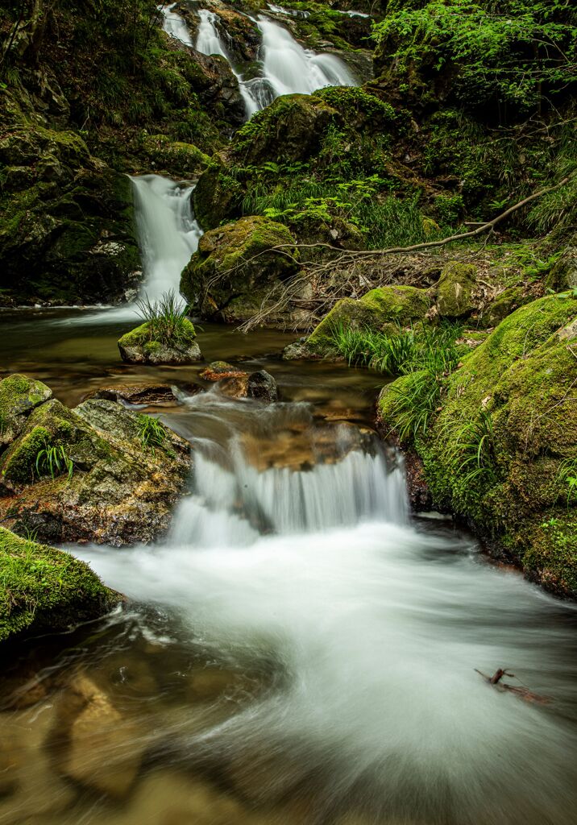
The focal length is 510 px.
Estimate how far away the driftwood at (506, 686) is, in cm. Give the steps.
Edges: (475, 670), (548, 703)
True span ≈ 38.9 cm
Span in the image = √((548 − 475)² + (703 − 670)²) = 80 px
Distance from the camera = focal length × true span / span in the image = 510 × 38.9 / 80 = 248.0 cm
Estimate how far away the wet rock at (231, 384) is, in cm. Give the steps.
Edges: (217, 384), (248, 384)
True span ≈ 34.3 cm
Span in the image = 248 − 217 = 31 px
Distance from the camera = focal length × true span / span in the image = 510 × 34.3 / 31 = 564.3 cm
